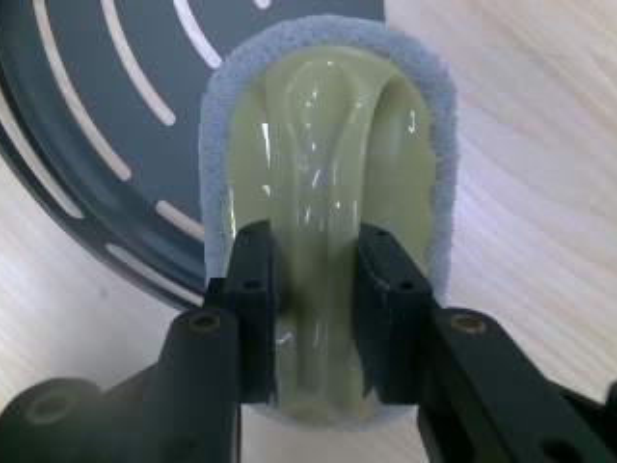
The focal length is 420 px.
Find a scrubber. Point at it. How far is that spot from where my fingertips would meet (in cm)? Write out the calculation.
Where the fingertips would meet: pixel (305, 263), depth ≈ 11.2 cm
Scrubber: pixel (328, 155), depth ≈ 9.8 cm
Ahead = object depth − fingertip depth = 9.8 − 11.2 = -1.4 cm
Right of the fingertips ≈ 0.4 cm
Down from the fingertips ≈ -2.6 cm
Distance = √(ahead² + right² + down²) = √((-1.4)² + 0.4² + (-2.6)²) = 3.0 cm
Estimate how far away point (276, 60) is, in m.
0.11
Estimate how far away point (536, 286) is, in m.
0.22
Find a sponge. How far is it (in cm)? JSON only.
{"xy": [315, 31], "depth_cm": 11.1}
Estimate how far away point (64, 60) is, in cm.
23.9
